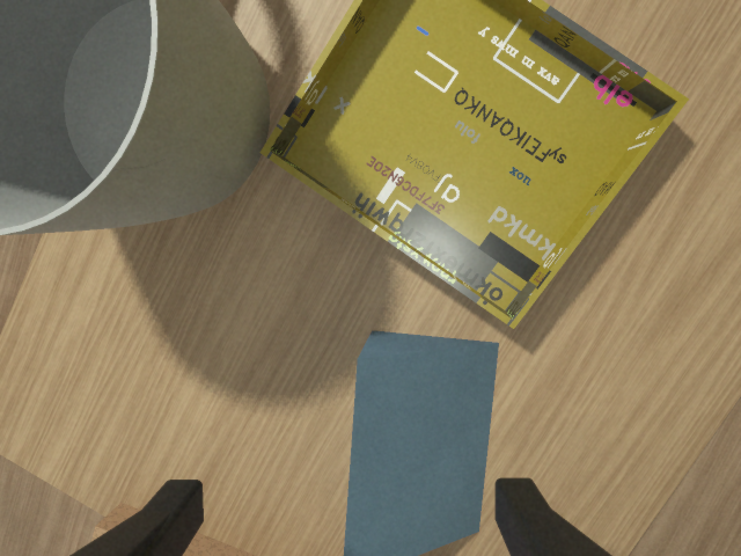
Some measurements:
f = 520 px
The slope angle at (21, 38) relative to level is 85 degrees.
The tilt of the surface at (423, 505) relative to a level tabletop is 40 degrees.
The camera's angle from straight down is 10 degrees.
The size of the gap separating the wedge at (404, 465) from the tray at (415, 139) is 1.0 cm.
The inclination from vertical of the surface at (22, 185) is 3 degrees.
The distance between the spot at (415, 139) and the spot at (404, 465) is 11.9 cm.
